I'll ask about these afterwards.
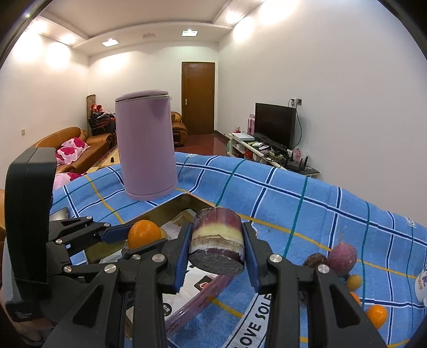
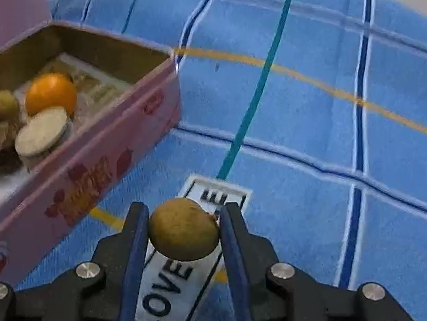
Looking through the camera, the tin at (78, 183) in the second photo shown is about fourteen centimetres away.
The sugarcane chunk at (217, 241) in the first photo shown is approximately three centimetres in width.
